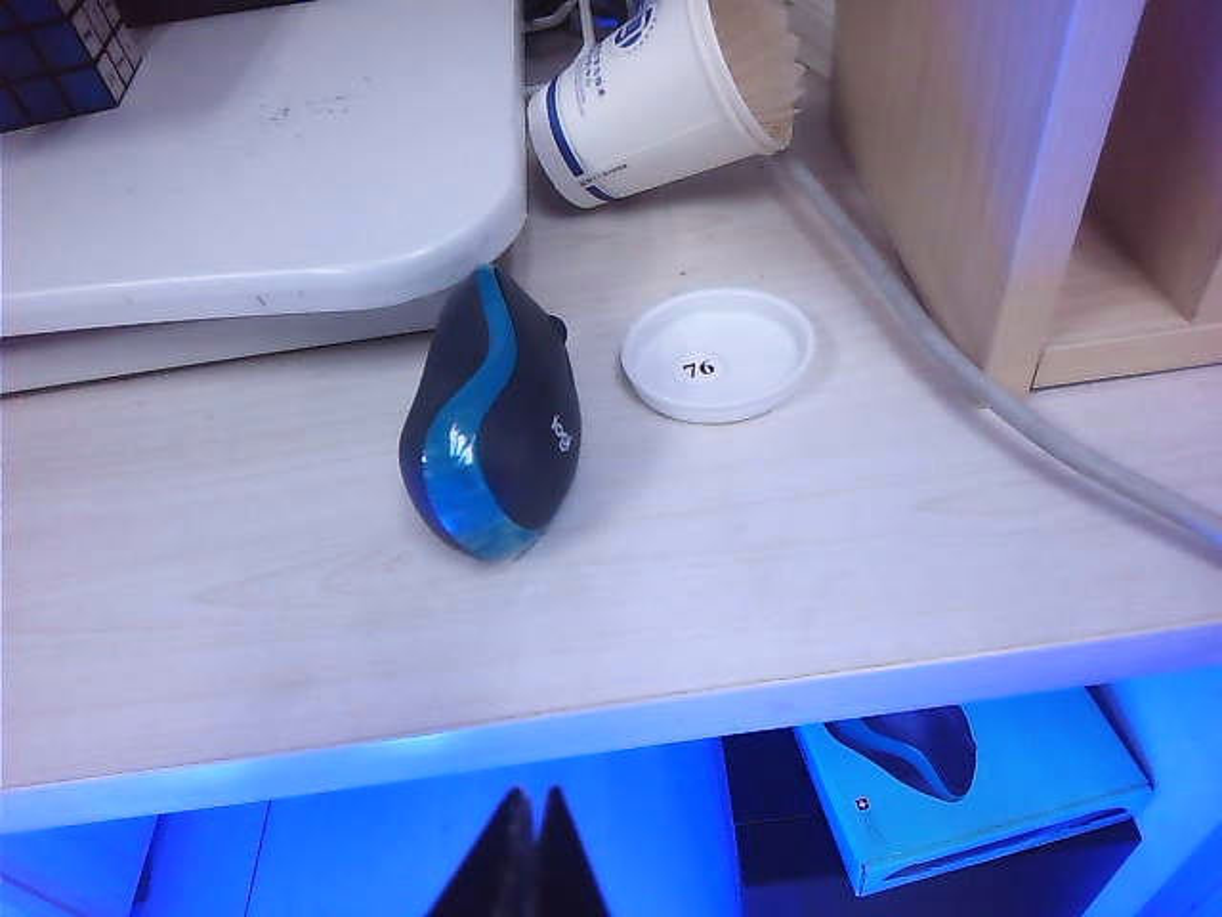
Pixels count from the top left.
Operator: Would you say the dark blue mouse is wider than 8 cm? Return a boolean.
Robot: False
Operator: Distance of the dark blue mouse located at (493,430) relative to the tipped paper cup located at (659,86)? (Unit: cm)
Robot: Around 17.0 cm
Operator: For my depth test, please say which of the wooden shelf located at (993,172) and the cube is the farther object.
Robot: The cube
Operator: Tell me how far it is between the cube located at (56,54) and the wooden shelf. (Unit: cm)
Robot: Around 38.1 cm
